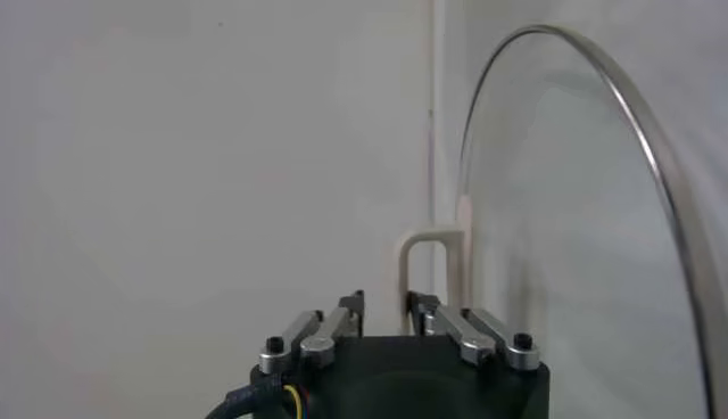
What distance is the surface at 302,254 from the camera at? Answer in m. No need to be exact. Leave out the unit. 0.56
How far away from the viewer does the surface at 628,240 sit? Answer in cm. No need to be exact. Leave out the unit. 14
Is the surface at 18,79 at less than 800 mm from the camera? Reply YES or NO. YES
